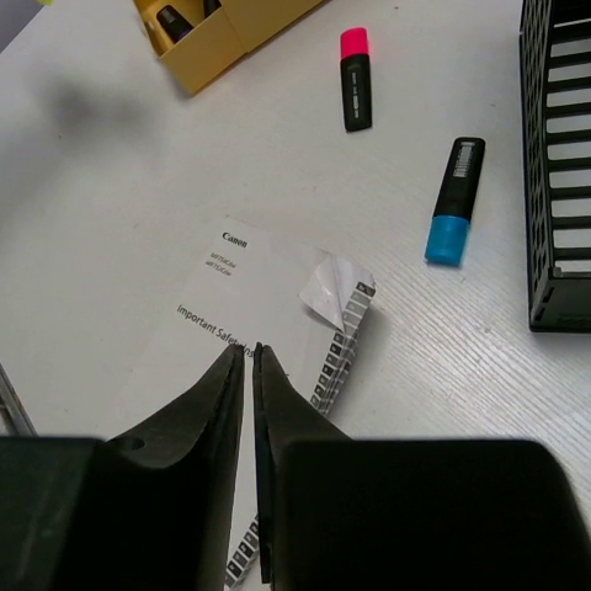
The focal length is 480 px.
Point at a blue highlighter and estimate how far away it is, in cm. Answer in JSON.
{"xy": [454, 201], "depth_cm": 35.9}
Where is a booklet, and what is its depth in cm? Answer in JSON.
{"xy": [246, 272], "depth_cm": 41.3}
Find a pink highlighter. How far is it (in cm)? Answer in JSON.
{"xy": [355, 80], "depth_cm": 43.0}
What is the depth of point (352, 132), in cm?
43.1
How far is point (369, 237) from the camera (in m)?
0.392
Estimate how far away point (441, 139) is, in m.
0.397
